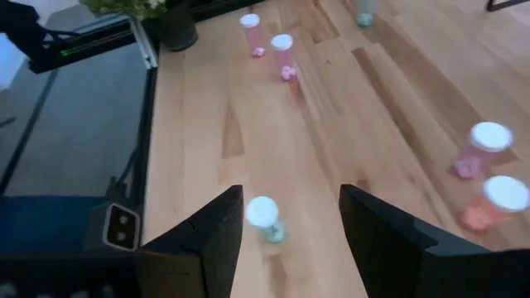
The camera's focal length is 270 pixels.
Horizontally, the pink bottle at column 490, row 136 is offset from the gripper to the right.
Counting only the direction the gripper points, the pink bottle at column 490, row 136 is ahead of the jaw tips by 112 mm.
